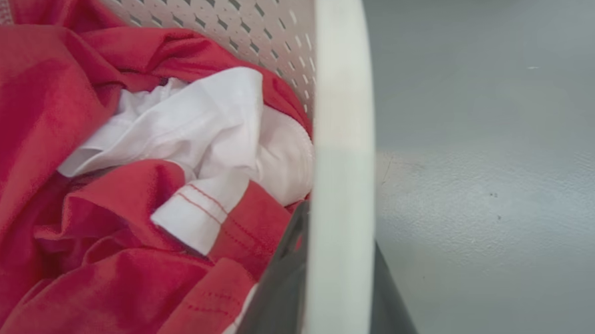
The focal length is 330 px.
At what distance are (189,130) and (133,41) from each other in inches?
2.30

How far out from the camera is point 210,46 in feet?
0.650

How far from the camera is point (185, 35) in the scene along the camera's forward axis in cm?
19.5

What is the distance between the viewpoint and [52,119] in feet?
0.517

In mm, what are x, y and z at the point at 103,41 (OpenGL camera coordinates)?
(-98, 64, -188)

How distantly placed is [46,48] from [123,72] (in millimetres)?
36

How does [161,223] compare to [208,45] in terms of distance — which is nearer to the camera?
[161,223]

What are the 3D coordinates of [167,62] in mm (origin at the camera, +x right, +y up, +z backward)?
(-70, 57, -198)

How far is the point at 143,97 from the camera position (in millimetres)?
191

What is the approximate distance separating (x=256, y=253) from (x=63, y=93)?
11.1 centimetres

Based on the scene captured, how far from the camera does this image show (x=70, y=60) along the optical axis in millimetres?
163

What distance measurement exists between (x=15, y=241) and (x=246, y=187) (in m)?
0.100

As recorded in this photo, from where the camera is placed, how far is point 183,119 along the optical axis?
6.91 inches

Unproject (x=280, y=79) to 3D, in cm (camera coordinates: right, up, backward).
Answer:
(-0.9, 5.3, -20.8)

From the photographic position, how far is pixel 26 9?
0.571 ft

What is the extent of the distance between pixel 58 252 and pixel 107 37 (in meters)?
0.111

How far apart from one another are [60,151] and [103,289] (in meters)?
0.064

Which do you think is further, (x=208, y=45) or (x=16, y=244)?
(x=208, y=45)

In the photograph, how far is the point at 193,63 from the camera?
7.73 inches

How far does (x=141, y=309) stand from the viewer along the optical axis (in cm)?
15.4
